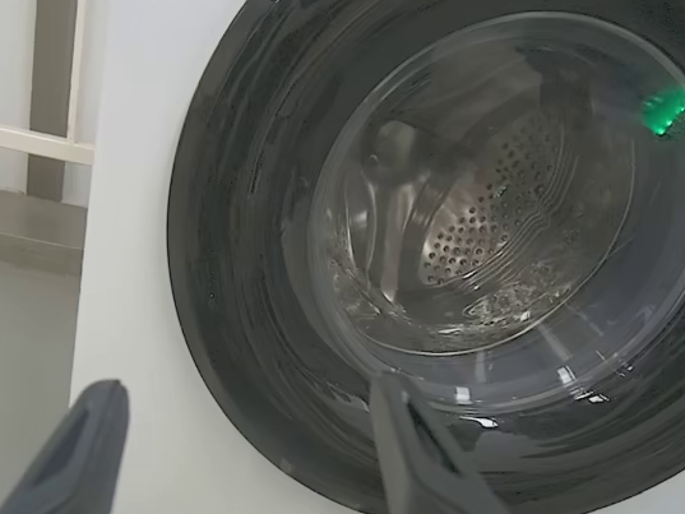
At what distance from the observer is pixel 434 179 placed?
454 mm

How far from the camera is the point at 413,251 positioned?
0.477m

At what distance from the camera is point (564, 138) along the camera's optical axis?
1.471 ft

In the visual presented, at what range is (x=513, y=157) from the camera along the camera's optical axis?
1.491ft

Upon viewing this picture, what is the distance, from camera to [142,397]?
44.4cm

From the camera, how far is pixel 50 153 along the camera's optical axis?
3.245 ft

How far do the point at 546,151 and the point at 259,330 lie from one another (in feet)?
0.756

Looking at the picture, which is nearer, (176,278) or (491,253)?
(176,278)

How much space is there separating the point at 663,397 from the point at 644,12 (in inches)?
10.52

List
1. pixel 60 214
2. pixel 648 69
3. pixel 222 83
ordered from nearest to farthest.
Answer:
1. pixel 222 83
2. pixel 648 69
3. pixel 60 214

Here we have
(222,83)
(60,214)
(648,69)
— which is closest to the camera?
(222,83)

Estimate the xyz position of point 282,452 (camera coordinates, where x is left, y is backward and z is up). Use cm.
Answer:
(4.4, -45.2, -14.1)

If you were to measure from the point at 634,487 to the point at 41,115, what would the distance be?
988mm

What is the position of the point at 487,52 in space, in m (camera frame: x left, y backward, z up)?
(-0.088, -0.407, 0.126)

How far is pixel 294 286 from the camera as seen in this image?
430mm

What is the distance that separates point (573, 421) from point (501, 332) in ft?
0.272

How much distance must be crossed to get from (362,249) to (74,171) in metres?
0.782

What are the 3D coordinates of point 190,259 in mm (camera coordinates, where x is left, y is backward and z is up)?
(92, -376, -1)

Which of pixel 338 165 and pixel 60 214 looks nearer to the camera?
pixel 338 165

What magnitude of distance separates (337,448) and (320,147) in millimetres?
220

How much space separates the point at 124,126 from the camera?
0.371 m

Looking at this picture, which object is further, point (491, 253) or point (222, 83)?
point (491, 253)

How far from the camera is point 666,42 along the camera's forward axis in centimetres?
39.6
